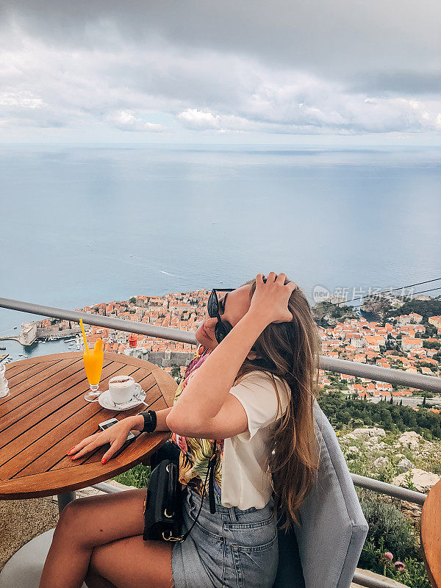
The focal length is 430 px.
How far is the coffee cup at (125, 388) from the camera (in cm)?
149.4
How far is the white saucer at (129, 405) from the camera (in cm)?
150.7
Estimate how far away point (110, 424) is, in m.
1.367
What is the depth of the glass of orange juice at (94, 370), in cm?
156.0
